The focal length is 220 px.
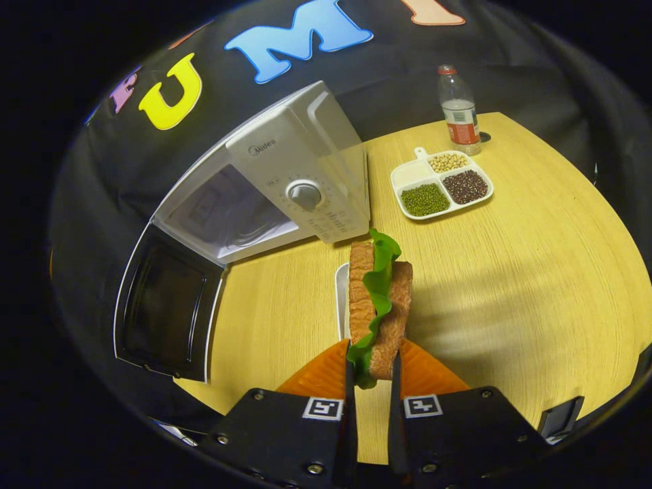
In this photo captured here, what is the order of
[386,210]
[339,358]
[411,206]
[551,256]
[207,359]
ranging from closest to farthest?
[339,358]
[551,256]
[411,206]
[386,210]
[207,359]

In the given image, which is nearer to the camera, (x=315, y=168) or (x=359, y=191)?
(x=315, y=168)

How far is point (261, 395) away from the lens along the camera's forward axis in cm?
6.7

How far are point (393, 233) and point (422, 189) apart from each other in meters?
0.100

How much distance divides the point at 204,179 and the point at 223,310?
35.9 centimetres

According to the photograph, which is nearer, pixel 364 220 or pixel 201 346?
pixel 364 220

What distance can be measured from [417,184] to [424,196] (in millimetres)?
35

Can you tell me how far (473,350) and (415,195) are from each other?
27.5 cm

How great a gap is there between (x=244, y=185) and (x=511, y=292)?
0.430 metres

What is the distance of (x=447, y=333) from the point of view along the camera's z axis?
0.201m

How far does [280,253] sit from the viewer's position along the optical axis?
455mm

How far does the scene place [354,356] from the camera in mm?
109

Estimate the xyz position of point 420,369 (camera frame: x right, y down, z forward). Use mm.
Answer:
(46, 74, 87)

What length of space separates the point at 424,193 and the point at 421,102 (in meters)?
0.378

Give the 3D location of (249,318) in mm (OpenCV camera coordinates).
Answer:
(-164, 168, 406)

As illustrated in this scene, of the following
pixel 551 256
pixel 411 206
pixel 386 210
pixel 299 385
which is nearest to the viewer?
pixel 299 385

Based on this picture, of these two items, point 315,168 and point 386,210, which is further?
point 386,210

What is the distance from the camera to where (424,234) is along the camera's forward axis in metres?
0.291

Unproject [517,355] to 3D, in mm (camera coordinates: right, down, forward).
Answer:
(198, 140, 134)

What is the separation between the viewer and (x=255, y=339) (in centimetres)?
36.7

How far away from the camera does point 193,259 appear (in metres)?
0.466

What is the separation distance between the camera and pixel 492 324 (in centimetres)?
17.3

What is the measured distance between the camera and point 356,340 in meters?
0.113
